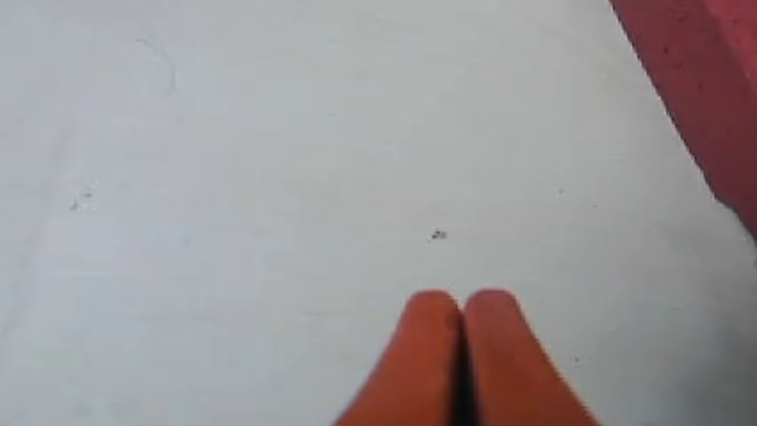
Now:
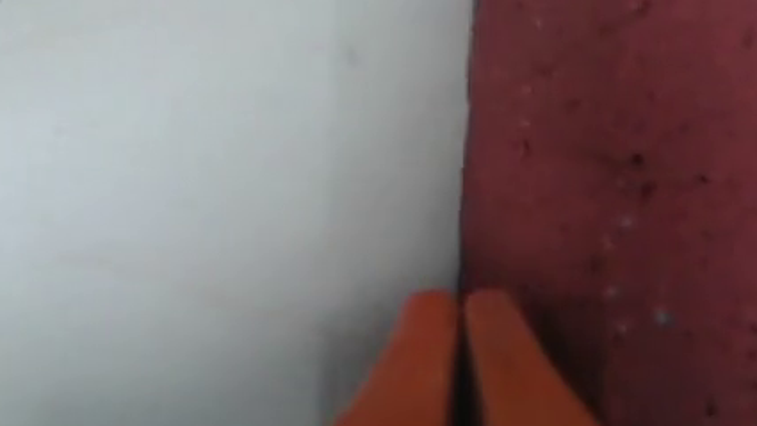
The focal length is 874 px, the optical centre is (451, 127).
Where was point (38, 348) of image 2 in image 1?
[429, 14]
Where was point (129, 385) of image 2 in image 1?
[467, 47]
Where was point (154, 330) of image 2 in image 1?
[484, 22]
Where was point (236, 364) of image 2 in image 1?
[521, 53]
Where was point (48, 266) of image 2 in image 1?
out of view
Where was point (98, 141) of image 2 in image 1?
out of view
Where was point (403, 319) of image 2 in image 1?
on the gripper
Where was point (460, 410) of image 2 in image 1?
on the gripper
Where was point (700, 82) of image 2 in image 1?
out of view
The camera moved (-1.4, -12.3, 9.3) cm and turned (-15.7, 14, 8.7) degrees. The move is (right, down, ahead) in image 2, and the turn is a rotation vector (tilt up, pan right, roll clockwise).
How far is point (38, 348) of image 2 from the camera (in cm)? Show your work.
Match in image 1: (429, 14)
Lens distortion: small
Without the rotation = (429, 14) rotated by (15.7, -14, -8.7) degrees = (159, -233)
Parallax in y = -233 - 348 = -581 px
Pixels from centre = -233 - 127 = -360 px
Depth = (focal length · move down - pixels from centre · move ahead) / parallax = (874 · (-12.3) - (-360) · 9.3) / (-581) = (-10750.2 - (-3348)) / (-581) = -7402.2 / (-581) = 12.7 cm
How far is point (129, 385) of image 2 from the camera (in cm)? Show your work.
Match in image 1: (467, 47)
Lens distortion: small
Without the rotation = (467, 47) rotated by (15.7, -14, -8.7) degrees = (210, -198)
Parallax in y = -198 - 385 = -583 px
Pixels from centre = -198 - 127 = -325 px
Depth = (focal length · move down - pixels from centre · move ahead) / parallax = (874 · (-12.3) - (-325) · 9.3) / (-583) = (-10750.2 - (-3022.5)) / (-583) = -7727.7 / (-583) = 13.3 cm
